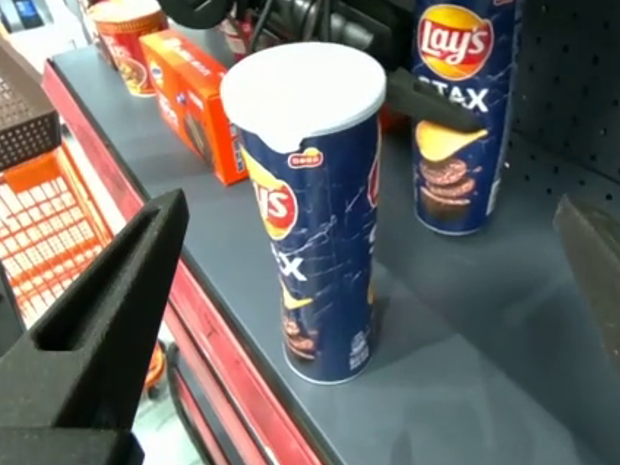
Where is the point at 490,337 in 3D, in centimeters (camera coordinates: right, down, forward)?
(13.1, 7.6, 34.5)

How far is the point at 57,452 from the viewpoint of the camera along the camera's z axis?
0.06m

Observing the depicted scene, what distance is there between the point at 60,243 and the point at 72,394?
91.8 centimetres

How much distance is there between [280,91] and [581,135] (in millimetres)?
295

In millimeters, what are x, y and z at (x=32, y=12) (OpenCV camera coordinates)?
(-1156, -924, 2074)

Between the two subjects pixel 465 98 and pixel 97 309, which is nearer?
pixel 97 309

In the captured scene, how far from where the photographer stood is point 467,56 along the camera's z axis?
29.1 cm

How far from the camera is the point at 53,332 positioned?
8.0 centimetres

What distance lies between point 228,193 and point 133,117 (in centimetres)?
21.7

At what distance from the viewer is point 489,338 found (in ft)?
1.13

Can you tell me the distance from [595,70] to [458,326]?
8.46 inches

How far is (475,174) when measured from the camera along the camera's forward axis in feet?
1.16

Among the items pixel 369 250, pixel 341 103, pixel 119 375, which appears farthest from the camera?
pixel 369 250

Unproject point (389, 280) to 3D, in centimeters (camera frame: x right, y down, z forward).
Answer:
(6.5, 3.8, 39.0)

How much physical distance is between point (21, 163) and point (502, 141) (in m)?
0.72

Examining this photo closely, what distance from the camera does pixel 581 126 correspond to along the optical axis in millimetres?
370

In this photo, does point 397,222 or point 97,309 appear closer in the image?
point 97,309

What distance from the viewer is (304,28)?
0.33m

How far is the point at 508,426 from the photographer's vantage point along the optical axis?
30.0 cm

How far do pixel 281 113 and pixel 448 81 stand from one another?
17.0 centimetres

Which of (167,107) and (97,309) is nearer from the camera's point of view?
(97,309)

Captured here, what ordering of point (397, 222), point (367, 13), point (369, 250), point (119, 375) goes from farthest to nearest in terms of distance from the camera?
point (397, 222) → point (367, 13) → point (369, 250) → point (119, 375)

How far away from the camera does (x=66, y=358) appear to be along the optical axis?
0.07m
